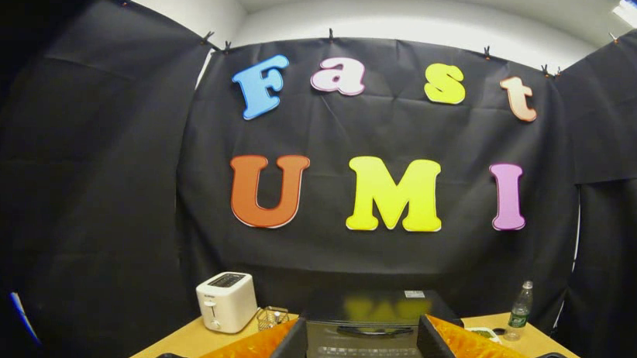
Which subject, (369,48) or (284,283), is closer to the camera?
(284,283)

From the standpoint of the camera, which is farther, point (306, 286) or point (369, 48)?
point (369, 48)

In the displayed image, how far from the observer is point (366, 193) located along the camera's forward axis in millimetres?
814

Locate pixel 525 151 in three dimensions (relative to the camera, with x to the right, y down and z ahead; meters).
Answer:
(0.786, -0.161, 0.713)

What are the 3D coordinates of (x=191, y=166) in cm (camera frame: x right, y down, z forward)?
(-51.3, -7.5, 90.7)

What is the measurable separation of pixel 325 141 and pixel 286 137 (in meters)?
0.148

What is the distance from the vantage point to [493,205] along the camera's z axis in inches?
27.53

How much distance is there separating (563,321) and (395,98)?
1.324 meters

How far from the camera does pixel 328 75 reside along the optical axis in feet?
3.104

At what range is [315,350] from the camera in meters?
0.357

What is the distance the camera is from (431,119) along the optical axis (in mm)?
843

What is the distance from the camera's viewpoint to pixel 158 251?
2.470 feet

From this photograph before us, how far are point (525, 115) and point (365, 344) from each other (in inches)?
43.72

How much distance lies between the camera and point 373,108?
884 millimetres

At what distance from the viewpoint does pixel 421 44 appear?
0.918m

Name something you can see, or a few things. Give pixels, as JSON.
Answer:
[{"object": "oven", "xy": [366, 338]}]

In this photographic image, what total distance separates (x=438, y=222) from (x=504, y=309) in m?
0.495
